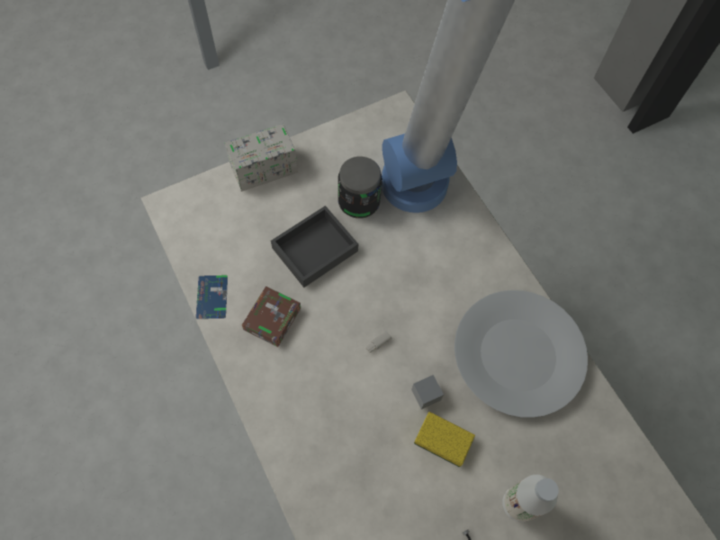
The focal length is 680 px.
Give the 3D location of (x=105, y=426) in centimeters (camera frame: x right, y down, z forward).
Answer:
(-77.1, 47.3, 207.6)

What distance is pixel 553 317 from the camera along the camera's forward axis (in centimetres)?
123.5

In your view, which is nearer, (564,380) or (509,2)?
(509,2)

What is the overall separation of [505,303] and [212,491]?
1.182 metres

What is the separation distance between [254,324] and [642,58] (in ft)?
6.220

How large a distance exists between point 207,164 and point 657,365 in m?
1.687

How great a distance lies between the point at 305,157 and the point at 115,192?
129.0 centimetres

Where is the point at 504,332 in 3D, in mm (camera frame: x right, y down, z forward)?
(260, 112, 1232)

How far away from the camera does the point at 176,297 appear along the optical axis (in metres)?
2.263

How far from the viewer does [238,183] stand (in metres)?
1.348

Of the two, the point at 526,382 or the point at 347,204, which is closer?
the point at 526,382

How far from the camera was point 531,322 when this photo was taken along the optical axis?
4.071ft

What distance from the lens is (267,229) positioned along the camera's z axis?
4.319ft

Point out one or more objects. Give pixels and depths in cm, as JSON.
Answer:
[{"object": "bottle", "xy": [530, 498], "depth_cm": 98.2}, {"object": "sponge", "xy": [445, 439], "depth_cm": 112.6}, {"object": "block", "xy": [427, 391], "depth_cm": 114.6}, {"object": "card", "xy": [211, 297], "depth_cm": 125.1}]

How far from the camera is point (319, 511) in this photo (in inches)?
43.17

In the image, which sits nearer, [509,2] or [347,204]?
[509,2]

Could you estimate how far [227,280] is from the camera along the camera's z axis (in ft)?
4.156

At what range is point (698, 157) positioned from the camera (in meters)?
2.557
